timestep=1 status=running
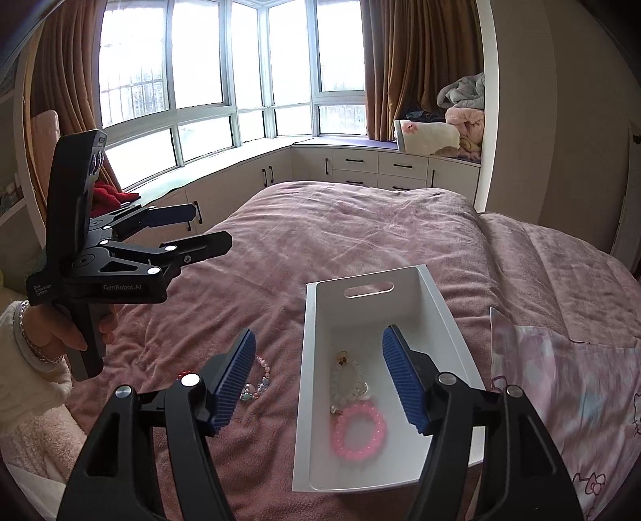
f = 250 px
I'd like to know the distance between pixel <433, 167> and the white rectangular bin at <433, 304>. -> 1.5 metres.
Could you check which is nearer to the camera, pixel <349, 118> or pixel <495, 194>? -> Pixel <495, 194>.
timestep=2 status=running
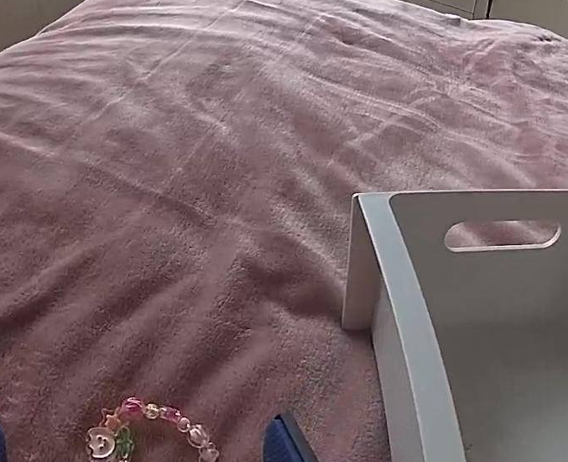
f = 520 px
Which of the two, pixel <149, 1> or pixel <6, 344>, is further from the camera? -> Pixel <149, 1>.
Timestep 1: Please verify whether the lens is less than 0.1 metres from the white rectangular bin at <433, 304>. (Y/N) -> N.
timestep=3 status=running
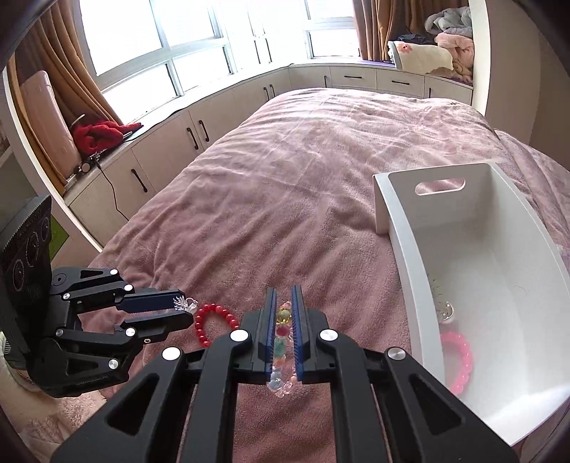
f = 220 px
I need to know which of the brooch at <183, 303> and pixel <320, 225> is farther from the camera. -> Pixel <320, 225>.
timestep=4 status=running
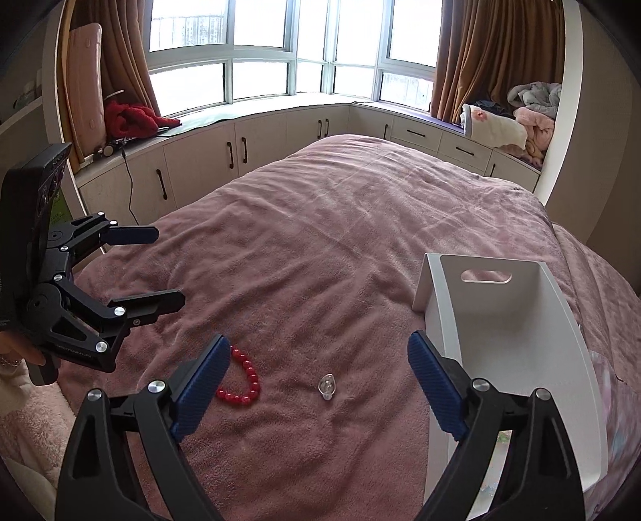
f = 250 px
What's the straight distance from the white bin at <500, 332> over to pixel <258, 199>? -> 0.5 metres.
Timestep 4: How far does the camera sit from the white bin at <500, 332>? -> 0.3 metres.
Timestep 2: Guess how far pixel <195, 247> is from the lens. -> 0.3 metres.
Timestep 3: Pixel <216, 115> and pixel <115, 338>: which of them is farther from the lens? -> Pixel <216, 115>.
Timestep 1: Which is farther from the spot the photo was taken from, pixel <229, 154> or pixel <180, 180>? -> Pixel <229, 154>.
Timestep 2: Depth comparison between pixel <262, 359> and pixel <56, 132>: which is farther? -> Pixel <56, 132>.
